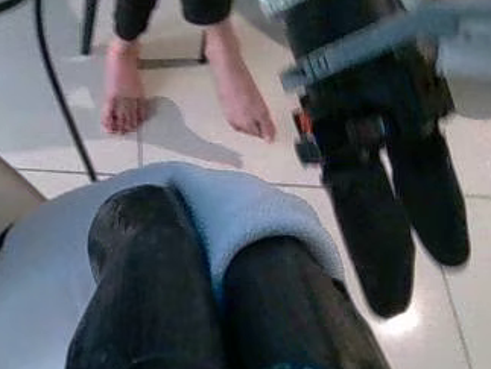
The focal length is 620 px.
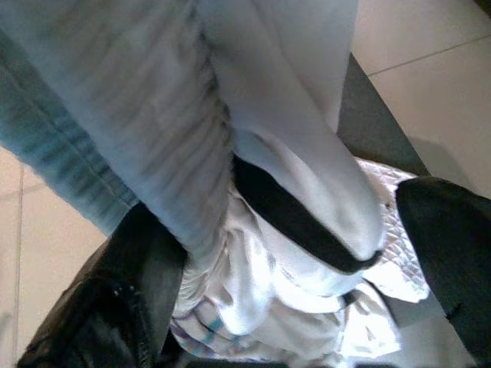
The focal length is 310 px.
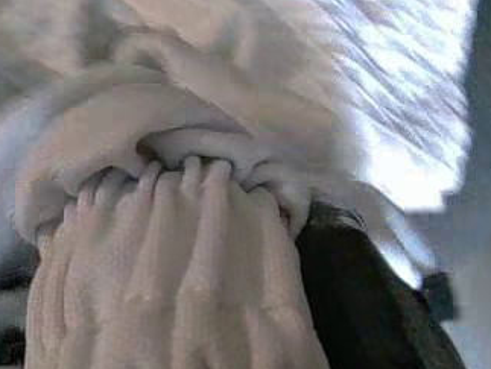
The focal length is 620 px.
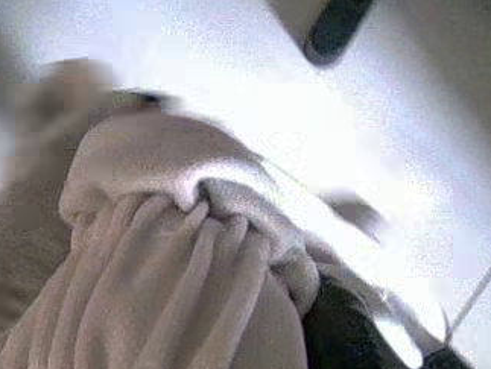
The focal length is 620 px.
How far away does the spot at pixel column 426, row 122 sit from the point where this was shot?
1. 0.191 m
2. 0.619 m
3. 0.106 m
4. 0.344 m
2. 0.619 m
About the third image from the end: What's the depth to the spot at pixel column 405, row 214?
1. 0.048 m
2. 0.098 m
2. 0.098 m
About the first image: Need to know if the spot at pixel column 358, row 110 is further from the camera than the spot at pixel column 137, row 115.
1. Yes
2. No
2. No
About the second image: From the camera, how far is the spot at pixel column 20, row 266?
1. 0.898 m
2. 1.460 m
1. 0.898 m
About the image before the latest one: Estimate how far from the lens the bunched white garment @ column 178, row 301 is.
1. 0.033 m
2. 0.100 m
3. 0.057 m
3. 0.057 m
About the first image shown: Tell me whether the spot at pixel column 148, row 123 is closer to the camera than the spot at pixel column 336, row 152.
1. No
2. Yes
1. No
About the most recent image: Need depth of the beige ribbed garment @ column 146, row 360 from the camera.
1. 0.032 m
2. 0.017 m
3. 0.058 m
3. 0.058 m
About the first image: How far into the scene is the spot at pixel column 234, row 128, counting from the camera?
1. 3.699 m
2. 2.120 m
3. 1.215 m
3. 1.215 m
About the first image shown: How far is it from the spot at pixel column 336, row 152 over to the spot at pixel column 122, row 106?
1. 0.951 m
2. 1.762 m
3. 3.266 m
1. 0.951 m
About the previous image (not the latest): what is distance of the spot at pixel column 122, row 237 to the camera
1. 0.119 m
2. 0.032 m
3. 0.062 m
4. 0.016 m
3. 0.062 m
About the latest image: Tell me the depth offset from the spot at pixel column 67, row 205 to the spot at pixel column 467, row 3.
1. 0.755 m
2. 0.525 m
2. 0.525 m
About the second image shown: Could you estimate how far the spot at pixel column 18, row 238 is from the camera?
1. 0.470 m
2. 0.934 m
2. 0.934 m
